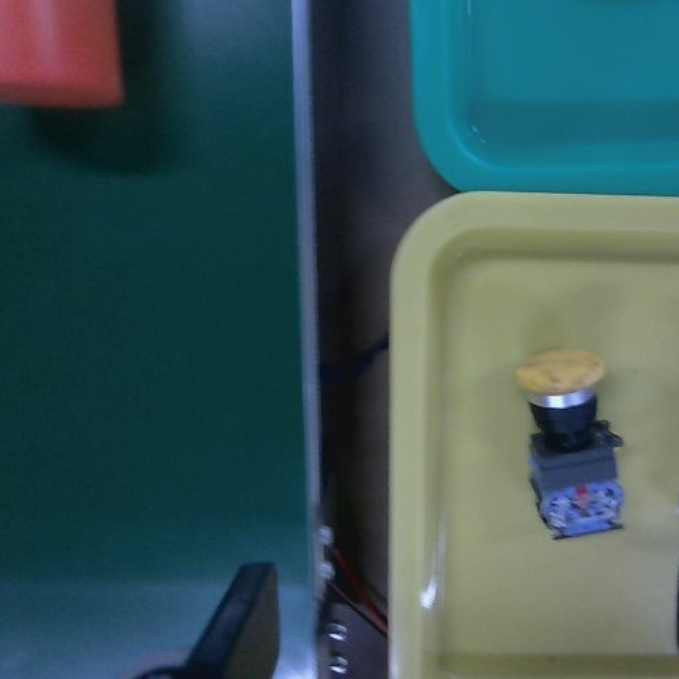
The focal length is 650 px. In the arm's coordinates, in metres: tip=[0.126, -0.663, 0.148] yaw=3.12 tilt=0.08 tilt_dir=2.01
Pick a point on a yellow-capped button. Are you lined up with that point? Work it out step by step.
Yellow-capped button: pixel (562, 371)
Spot straight below the gripper: (442, 418)
Error right in the picture ≈ 0.048 m
Error up in the picture ≈ 0.026 m
Picture right, in the arm's axes = (cos(yaw), sin(yaw)) = (cos(3.12), sin(3.12)) = (-1.000, 0.022)
Picture up, in the arm's axes = (-sin(yaw), cos(yaw)) = (-0.022, -1.000)
Move = error right × picture right + error up × picture up = 0.048 × (-1.000, 0.022) + 0.026 × (-0.022, -1.000) = (-0.049, -0.025) m
Target = tip + move = (0.126, -0.663) + (-0.049, -0.025) = (0.077, -0.688) m
Distance to move = √((-0.049)² + (-0.025)²) = 0.055 m
Lined up (within 0.02 m)? 0.055 ≥ 0.02, so no
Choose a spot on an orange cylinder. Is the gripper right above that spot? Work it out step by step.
Orange cylinder: pixel (41, 53)
Spot straight below the gripper: (442, 418)
Error right in the picture ≈ -0.117 m
Error up in the picture ≈ 0.137 m
Picture right, in the arm's axes = (cos(yaw), sin(yaw)) = (cos(3.12), sin(3.12)) = (-1.000, 0.022)
Picture up, in the arm's axes = (-sin(yaw), cos(yaw)) = (-0.022, -1.000)
Move = error right × picture right + error up × picture up = -0.117 × (-1.000, 0.022) + 0.137 × (-0.022, -1.000) = (0.114, -0.140) m
Target = tip + move = (0.126, -0.663) + (0.114, -0.140) = (0.240, -0.803) m
Distance to move = √(0.114² + (-0.140)²) = 0.181 m
Lined up (within 0.02 m)? 0.181 ≥ 0.02, so no
